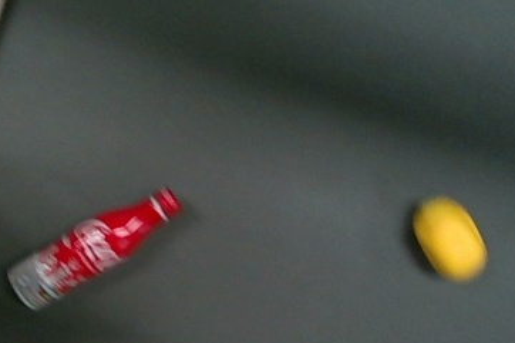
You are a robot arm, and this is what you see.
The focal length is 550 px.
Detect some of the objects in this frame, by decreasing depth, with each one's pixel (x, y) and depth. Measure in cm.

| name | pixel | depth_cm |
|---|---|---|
| red bottle | [98, 244] | 55.6 |
| yellow lemon | [448, 236] | 54.0 |

